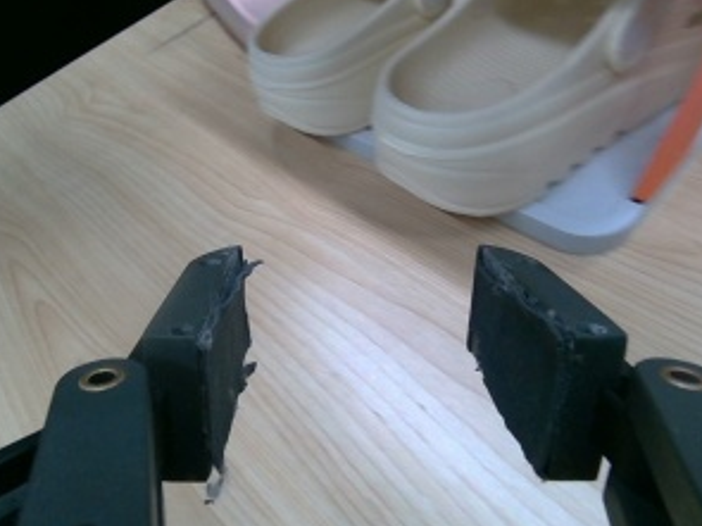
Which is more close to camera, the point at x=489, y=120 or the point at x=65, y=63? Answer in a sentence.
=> The point at x=489, y=120 is nearer.
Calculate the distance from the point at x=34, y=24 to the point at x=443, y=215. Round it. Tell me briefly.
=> roughly 0.46 metres
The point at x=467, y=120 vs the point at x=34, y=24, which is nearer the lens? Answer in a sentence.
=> I'd say the point at x=467, y=120.
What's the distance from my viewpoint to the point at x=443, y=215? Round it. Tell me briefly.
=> 0.26 metres, roughly.
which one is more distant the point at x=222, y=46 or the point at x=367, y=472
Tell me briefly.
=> The point at x=222, y=46.
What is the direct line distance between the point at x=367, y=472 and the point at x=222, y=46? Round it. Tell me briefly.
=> About 0.37 metres apart.
